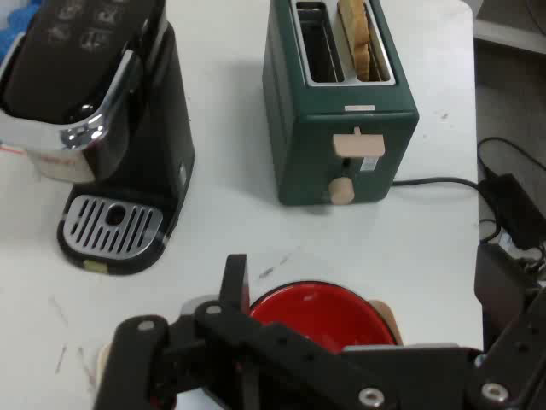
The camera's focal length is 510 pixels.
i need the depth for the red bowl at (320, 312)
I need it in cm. 50.6 cm
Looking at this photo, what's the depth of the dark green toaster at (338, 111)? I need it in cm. 50.0 cm
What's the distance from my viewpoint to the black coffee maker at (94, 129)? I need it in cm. 36.8 cm
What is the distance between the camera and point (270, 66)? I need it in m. 0.646 m
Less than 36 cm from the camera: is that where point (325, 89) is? No
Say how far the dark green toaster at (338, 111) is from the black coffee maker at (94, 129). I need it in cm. 23.4 cm
